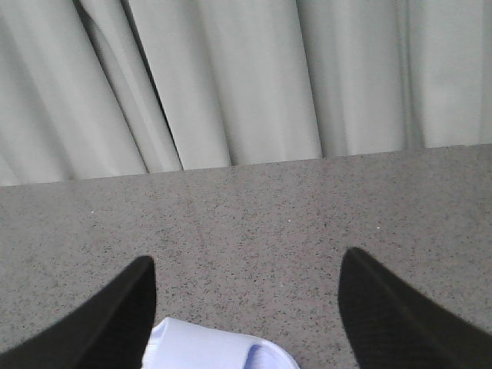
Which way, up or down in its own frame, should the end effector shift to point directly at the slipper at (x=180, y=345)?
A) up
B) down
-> B
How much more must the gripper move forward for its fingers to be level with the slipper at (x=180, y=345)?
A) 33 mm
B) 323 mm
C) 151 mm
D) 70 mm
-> C
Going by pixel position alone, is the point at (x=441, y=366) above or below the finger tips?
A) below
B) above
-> A
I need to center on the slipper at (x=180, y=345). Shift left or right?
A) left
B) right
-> A
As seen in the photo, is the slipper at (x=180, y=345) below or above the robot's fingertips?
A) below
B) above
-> A
